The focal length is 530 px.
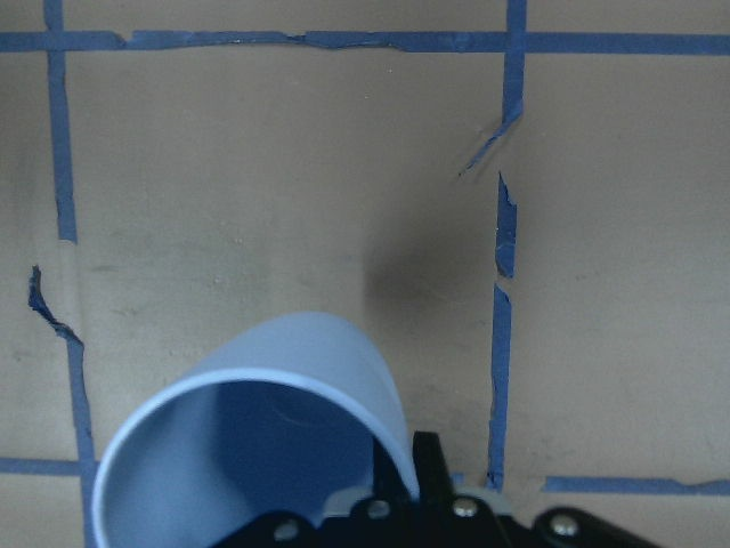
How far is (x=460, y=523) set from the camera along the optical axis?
10.8 centimetres

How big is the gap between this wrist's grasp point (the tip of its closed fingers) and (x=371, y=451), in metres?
0.048

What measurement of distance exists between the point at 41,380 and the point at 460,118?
0.275 m

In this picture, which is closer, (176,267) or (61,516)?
(176,267)

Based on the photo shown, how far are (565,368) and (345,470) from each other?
148mm

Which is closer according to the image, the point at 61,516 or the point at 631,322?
the point at 631,322

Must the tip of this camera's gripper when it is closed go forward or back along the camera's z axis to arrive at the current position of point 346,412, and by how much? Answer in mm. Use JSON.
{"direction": "forward", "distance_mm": 66}

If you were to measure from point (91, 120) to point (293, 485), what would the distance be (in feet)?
0.703

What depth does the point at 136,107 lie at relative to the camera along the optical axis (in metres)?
0.275

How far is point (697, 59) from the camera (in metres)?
0.262

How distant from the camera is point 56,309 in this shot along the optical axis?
294 mm

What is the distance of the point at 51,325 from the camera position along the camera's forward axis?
11.62 inches

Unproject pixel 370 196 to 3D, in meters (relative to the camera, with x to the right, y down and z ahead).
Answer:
(-0.001, -0.039, 0.278)

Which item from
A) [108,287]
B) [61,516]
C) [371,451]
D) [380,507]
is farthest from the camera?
[61,516]

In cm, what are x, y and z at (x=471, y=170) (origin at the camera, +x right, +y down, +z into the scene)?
(5.2, -5.2, 27.4)

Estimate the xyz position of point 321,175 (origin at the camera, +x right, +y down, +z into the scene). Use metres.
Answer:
(-0.027, -0.050, 0.277)

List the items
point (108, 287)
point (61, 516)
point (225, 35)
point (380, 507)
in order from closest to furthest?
point (380, 507) → point (225, 35) → point (108, 287) → point (61, 516)

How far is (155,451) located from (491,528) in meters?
0.096

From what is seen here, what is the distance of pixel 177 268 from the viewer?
0.944 feet

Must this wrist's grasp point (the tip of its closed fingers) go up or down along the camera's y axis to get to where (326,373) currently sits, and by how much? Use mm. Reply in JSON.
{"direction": "up", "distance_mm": 33}

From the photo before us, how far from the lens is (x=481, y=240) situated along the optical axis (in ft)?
0.917

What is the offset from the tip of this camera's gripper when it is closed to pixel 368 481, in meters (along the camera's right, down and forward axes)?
(-0.012, 0.017, 0.034)

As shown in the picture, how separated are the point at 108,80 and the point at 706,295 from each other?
0.334 meters

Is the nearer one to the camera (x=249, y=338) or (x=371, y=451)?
(x=249, y=338)

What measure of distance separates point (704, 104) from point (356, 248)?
19.1cm

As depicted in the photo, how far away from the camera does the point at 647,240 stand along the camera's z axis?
0.907ft

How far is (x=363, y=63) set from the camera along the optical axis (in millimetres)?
268
